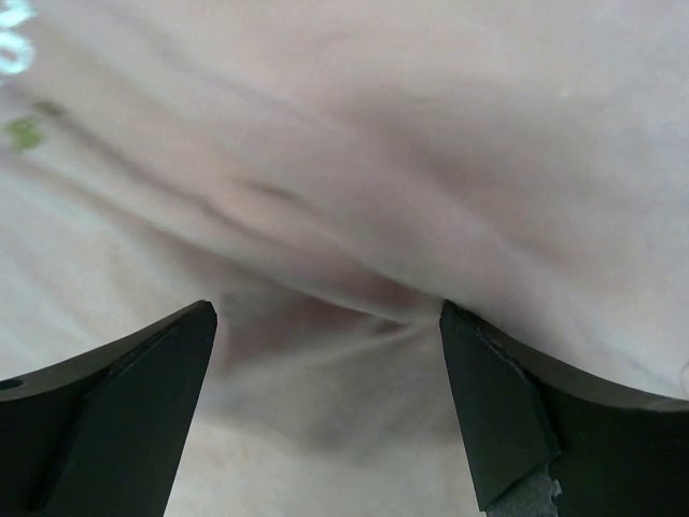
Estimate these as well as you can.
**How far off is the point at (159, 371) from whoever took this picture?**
Roughly 10.5 cm.

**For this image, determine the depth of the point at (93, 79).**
Roughly 13.9 cm.

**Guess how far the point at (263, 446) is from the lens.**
Roughly 18.4 cm.

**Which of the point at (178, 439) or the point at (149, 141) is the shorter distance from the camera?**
The point at (178, 439).

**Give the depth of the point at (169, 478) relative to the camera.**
Roughly 11.2 cm.

